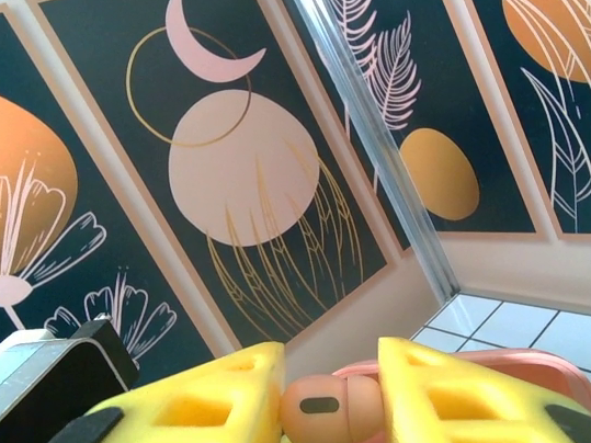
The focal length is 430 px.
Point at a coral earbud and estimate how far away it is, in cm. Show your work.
Location: (329, 412)
Edges: (281, 417), (383, 417)
Size in the image = 383 - 281 = 102 px
Real size ≈ 1.8 cm
Distance from the camera = focal length × real size / size in the image = 430 × 1.8 / 102 = 7.6 cm
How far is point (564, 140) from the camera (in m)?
0.550
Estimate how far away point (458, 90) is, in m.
0.637
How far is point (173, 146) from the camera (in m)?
0.651
